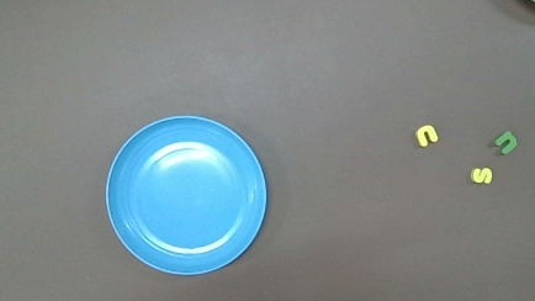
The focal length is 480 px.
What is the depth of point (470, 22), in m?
0.605
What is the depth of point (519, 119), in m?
0.616
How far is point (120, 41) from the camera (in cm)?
59.8
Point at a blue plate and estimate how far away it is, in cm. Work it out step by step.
Position in the image: (186, 190)
Opposite edges: (106, 195), (265, 195)
Size in pixels = 265 - 106 = 159 px
True size ≈ 19.7 cm
Distance = focal length · true size / size in pixels = 480 · 19.7 / 159 = 59.5 cm
